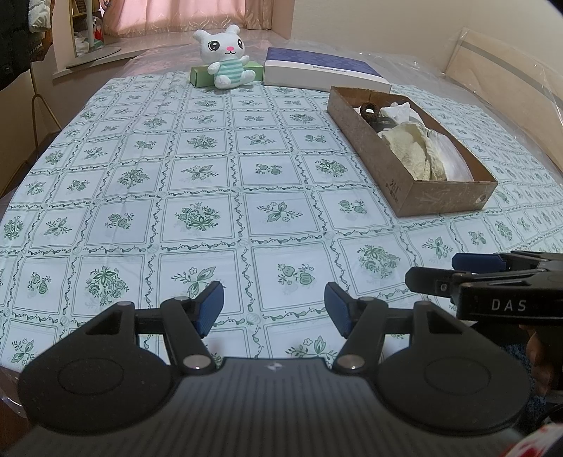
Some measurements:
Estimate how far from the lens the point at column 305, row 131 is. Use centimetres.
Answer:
Around 47.0 centimetres.
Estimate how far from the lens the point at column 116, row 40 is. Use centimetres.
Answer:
Around 145.9 centimetres.
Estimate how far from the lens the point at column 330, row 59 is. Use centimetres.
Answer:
Around 71.8 centimetres.
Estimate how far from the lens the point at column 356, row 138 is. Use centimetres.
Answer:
Around 43.1 centimetres.
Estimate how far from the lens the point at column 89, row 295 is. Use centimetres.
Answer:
Around 21.7 centimetres.
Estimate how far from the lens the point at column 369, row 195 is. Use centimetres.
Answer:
Around 36.1 centimetres.
